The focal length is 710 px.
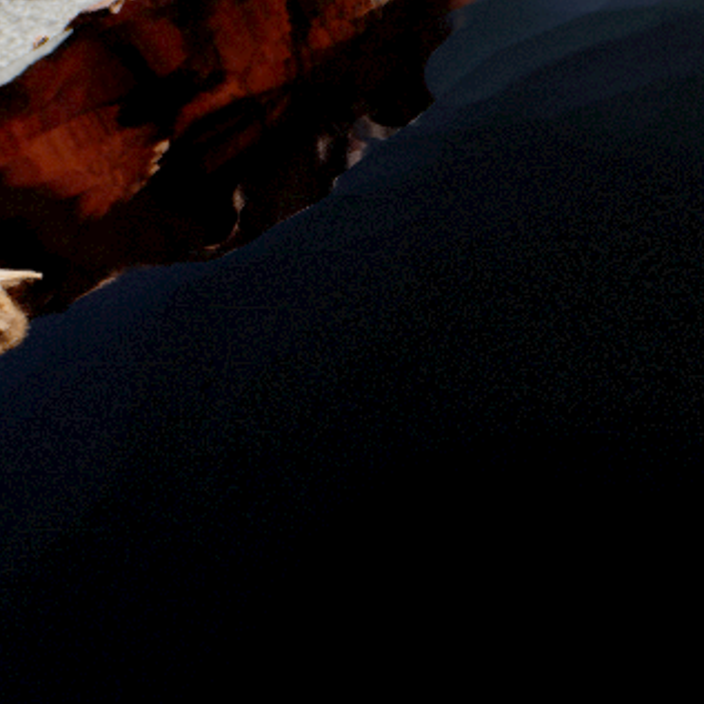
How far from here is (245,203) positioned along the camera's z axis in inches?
554

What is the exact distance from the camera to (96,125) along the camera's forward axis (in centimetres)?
1946

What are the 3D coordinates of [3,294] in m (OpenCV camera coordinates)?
(-6.64, -1.19, 14.25)

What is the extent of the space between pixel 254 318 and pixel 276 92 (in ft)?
25.4

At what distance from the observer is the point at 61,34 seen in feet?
86.6

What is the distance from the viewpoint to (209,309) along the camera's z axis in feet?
40.1

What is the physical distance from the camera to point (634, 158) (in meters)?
10.7

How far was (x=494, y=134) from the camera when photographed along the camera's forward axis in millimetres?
12546

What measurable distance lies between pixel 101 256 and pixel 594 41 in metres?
10.8

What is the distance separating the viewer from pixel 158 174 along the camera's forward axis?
1623 centimetres

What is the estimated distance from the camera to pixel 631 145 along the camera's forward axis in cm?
1096

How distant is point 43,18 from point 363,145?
64.8ft

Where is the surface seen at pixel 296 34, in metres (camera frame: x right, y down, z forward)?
(-1.46, -8.65, 18.78)

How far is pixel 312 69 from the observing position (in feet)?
55.7

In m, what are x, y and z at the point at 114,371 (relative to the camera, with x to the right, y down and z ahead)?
(-3.83, 0.26, 12.07)
